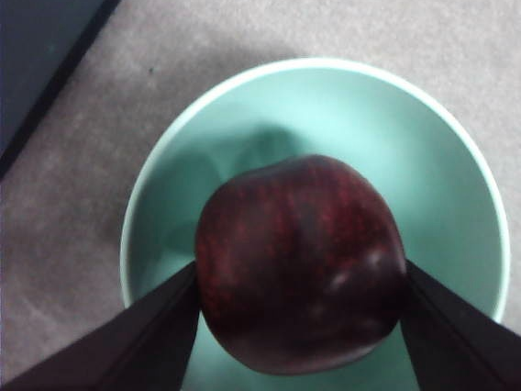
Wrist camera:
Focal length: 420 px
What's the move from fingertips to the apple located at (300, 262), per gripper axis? left by 0.1 cm; up by 1.7 cm; back by 2.1 cm
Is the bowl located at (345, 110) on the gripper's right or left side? right
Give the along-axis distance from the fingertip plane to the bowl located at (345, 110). 4.8 cm
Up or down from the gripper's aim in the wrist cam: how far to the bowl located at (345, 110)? up by 3.8 cm
